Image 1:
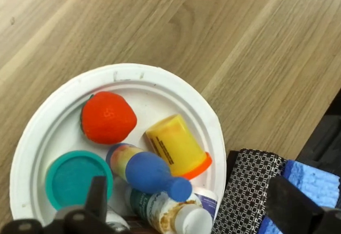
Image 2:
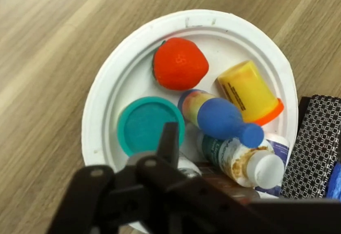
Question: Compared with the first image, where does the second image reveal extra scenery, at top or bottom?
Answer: bottom

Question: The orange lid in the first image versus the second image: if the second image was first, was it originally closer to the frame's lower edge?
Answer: no

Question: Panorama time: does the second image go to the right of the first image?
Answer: no

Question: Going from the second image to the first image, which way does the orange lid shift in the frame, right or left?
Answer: left

